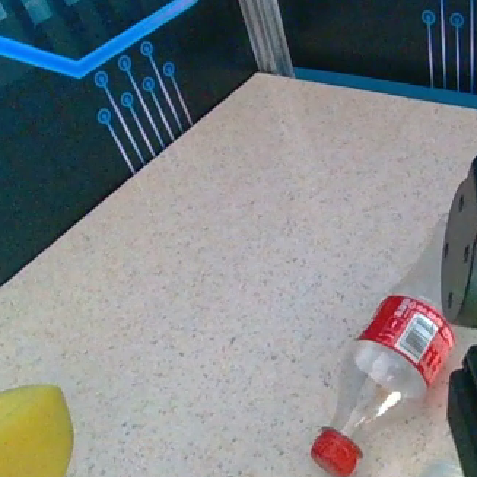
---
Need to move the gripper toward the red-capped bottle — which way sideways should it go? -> right
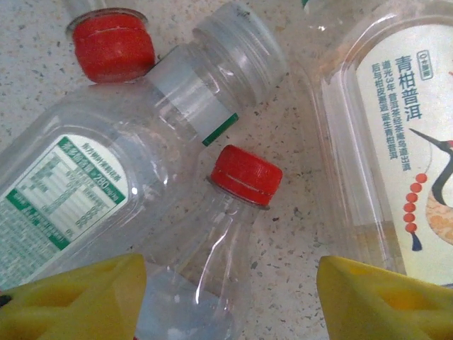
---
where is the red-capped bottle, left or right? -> left
